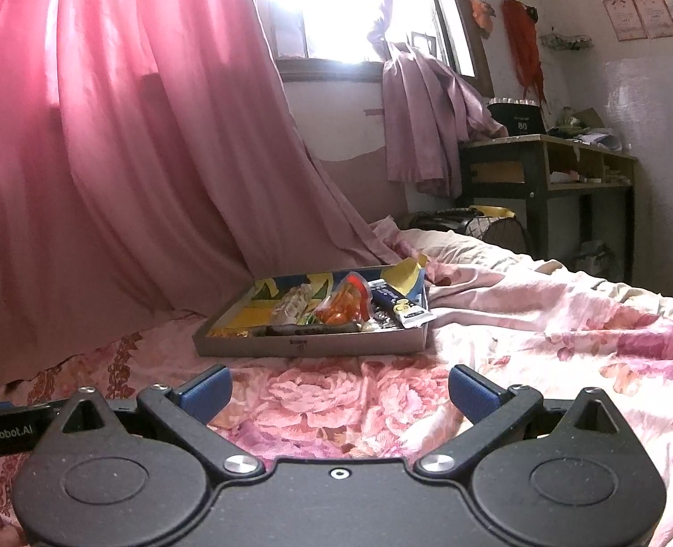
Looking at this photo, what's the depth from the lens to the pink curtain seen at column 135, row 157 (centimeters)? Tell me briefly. 61.6cm, roughly.
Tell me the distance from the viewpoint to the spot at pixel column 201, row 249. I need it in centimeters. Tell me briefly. That's 73.3cm.
